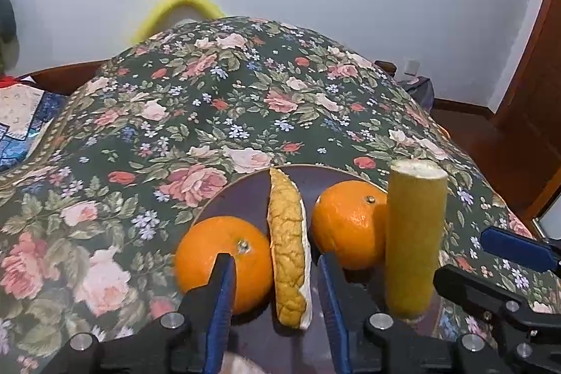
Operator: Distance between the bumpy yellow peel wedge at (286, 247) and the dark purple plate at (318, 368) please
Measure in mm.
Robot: They're about 82 mm apart.
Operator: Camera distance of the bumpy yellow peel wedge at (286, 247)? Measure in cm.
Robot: Its depth is about 17.5 cm.
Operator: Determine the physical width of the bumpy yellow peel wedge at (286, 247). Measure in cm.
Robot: 2.3 cm
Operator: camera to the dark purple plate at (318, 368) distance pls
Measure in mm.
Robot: Close to 168 mm.
